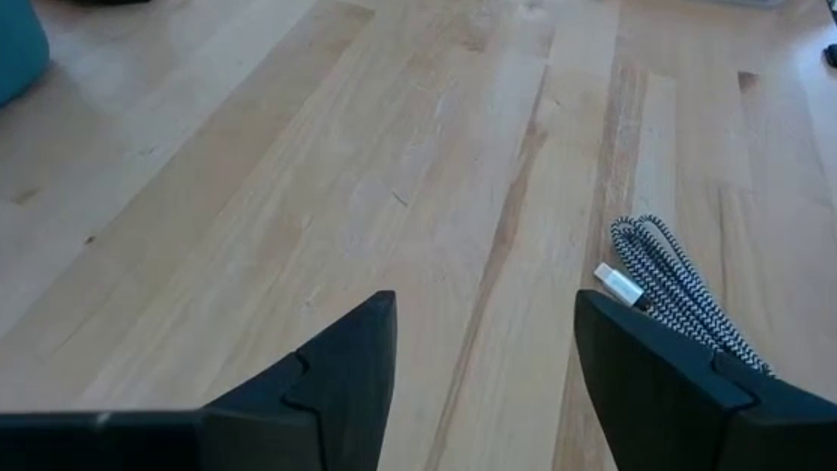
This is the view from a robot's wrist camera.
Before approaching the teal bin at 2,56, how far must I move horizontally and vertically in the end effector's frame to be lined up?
26.2 centimeters left / 5.0 centimeters up
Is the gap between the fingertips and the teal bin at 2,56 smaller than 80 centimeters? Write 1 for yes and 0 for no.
1
